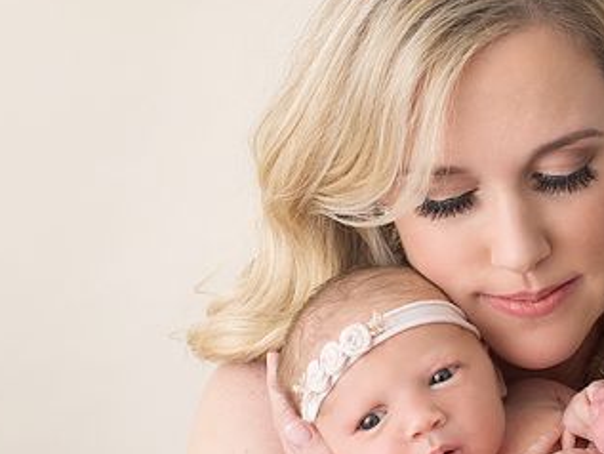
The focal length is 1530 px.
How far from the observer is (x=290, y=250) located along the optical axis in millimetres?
2693

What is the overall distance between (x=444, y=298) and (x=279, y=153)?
0.40 metres

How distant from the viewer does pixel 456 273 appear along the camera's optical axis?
243 centimetres

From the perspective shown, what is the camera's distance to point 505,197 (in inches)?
92.6

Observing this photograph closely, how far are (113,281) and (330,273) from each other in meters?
0.97

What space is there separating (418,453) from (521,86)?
0.58 meters

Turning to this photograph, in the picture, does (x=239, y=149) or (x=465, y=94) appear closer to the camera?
(x=465, y=94)

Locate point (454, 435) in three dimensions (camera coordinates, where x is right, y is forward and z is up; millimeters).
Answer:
(224, 2243, -306)

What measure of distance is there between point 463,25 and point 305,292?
0.59 m

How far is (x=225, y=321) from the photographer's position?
2703mm

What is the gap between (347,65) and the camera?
2.45 metres

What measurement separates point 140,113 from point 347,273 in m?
1.13

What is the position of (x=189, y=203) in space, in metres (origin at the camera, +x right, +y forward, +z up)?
(-0.26, 3.51, 0.05)

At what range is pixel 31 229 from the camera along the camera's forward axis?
3.52 metres

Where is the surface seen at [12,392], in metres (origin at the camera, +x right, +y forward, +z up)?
(-0.68, 3.59, -0.39)

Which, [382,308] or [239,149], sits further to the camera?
[239,149]

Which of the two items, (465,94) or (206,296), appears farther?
(206,296)

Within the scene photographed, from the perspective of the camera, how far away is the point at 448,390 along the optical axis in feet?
7.47

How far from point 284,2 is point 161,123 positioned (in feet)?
1.28

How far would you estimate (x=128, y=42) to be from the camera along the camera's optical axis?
3.45 meters

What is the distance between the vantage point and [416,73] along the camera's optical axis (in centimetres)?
234
